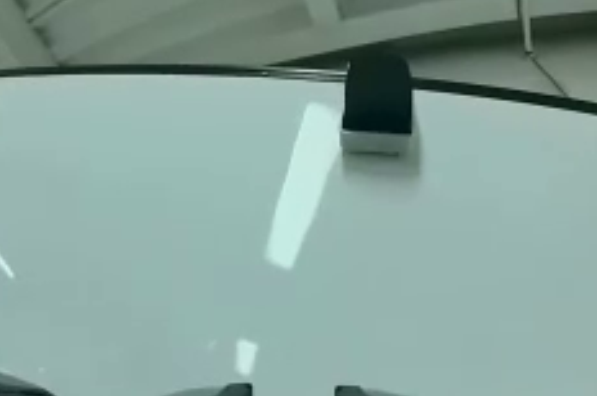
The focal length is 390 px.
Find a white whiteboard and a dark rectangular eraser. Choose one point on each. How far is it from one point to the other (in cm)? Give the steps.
White whiteboard: pixel (577, 273), depth ≈ 21.9 cm
Dark rectangular eraser: pixel (374, 104), depth ≈ 28.0 cm
Gap across the image ≈ 17.2 cm
Depth gap = 28.0 - 21.9 = 6.1 cm
Total distance = sqrt(gap across the image^2 + depth gap^2) = sqrt(17.2^2 + 6.1^2) = 18.2 cm
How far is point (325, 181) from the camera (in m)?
0.29
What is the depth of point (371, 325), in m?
0.21
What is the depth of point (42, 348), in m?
0.21
